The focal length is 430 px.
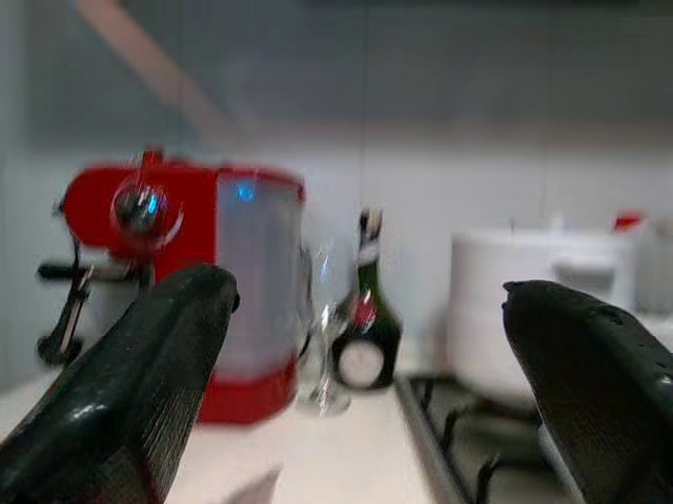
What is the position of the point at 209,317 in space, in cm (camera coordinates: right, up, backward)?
(-2.5, -1.4, -8.4)

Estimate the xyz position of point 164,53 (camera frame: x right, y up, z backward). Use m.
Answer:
(-0.258, 0.293, -0.648)

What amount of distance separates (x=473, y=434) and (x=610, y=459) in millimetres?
391

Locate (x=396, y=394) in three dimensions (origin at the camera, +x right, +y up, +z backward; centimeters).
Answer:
(8.2, -19.7, -56.5)

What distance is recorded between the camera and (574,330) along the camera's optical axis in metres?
0.075

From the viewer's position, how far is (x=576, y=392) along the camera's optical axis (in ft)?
0.246

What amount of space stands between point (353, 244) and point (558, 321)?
576 millimetres

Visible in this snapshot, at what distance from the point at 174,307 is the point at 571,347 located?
7.0 cm

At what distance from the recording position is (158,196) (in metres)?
0.434

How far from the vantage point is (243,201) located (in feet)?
1.466

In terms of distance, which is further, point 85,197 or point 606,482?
point 85,197

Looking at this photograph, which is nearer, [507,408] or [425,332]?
[507,408]

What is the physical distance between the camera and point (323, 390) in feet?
1.743

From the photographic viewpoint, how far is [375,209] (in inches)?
26.03

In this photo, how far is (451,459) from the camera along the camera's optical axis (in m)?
0.373

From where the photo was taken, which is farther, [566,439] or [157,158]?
[157,158]

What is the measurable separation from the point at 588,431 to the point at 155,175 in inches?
17.37

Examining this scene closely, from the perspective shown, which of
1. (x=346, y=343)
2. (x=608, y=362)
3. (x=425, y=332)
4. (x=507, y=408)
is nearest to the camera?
(x=608, y=362)

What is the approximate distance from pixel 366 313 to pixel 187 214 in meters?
0.251

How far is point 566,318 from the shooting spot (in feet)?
0.255

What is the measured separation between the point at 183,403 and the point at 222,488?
1.042 ft

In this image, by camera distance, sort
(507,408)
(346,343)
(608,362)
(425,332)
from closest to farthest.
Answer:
(608,362), (507,408), (346,343), (425,332)

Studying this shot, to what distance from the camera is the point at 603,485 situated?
0.227 feet
